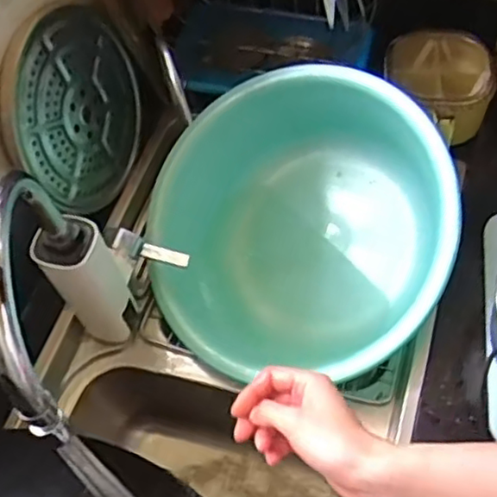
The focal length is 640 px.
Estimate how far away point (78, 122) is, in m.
0.740
